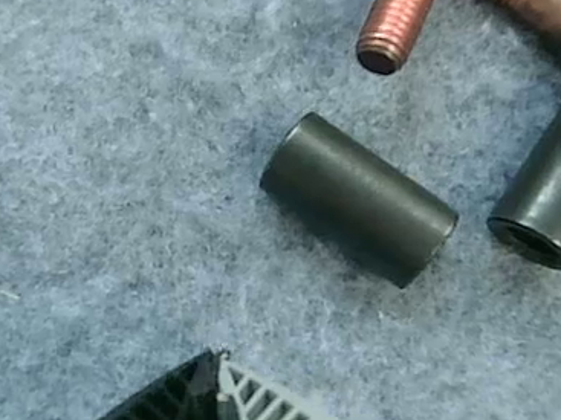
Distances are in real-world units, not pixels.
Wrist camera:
* **the point at (x=381, y=355) → the point at (x=311, y=287) length:** 1.9 centimeters
* **camera range to the point at (x=473, y=34):** 14.3 centimeters
* **range to the point at (x=104, y=217):** 13.8 centimeters
* **estimated depth of the point at (x=311, y=287):** 13.4 centimeters
* **the point at (x=381, y=355) distance to camera:** 13.1 centimeters
* **the point at (x=430, y=338) camera distance:** 13.2 centimeters
* **the point at (x=548, y=113) camera depth:** 13.9 centimeters
